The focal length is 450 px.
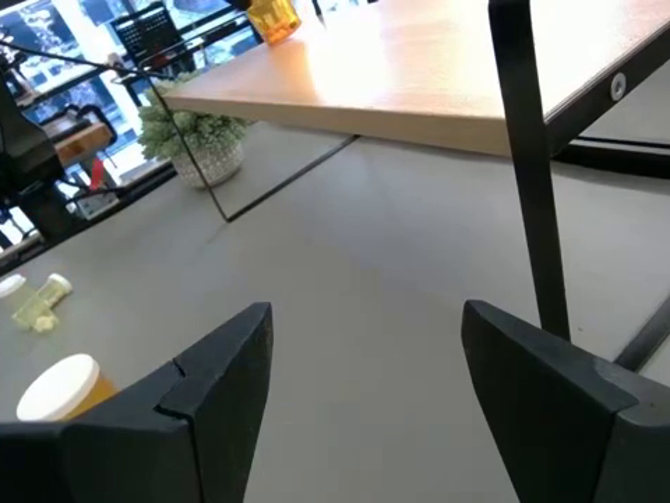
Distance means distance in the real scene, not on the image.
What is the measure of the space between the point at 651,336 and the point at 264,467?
0.676 ft

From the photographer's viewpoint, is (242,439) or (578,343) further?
(578,343)

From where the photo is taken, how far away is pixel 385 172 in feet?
1.538

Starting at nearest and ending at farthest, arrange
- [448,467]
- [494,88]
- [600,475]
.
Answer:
[600,475] < [494,88] < [448,467]

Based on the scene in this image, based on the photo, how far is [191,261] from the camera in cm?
46.9

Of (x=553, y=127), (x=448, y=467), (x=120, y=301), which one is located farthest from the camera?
(x=120, y=301)

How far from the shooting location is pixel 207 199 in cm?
59.8

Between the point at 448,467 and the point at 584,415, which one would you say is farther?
the point at 448,467

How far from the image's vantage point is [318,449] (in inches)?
9.36

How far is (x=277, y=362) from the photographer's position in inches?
11.89

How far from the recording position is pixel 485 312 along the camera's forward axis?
101 millimetres

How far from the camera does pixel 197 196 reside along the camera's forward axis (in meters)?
0.621

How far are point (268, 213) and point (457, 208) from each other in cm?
21.2

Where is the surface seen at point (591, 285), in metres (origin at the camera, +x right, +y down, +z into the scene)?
(0.146, 0.020, 0.258)

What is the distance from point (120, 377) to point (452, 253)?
271 mm

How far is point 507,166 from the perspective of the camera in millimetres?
390

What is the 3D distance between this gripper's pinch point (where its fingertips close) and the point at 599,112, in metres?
0.096

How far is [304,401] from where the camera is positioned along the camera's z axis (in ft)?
0.874

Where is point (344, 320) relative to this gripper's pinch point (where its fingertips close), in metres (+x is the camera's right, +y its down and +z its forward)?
(-0.005, 0.029, 0.202)

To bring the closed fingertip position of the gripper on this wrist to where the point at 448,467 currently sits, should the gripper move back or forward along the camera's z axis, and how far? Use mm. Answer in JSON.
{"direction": "forward", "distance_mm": 95}

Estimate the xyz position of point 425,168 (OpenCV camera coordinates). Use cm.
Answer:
(8.8, -8.1, 44.5)

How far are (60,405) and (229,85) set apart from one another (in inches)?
9.19

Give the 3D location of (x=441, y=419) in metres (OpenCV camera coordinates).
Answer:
(0.053, 0.083, 0.225)

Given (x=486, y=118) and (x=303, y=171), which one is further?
(x=303, y=171)

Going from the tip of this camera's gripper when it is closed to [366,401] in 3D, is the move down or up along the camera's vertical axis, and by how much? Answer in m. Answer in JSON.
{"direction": "down", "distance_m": 0.064}

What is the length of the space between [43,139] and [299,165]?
0.338m

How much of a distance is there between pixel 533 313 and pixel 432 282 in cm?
7.1
